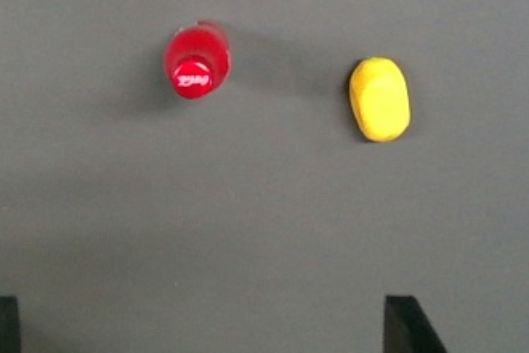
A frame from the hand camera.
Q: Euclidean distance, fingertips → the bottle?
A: ~27.5 cm
